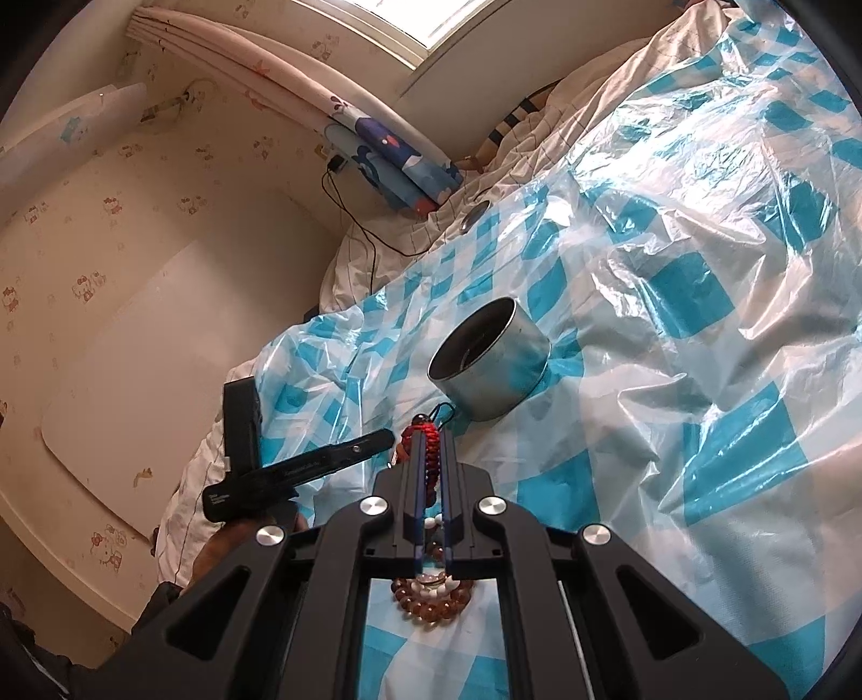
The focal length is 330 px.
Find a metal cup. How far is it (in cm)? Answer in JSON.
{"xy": [492, 361], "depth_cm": 23.1}
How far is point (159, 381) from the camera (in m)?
0.691
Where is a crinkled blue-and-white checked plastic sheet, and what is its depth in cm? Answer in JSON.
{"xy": [687, 258], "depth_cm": 16.2}
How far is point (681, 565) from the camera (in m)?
0.077
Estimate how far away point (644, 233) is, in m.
0.207
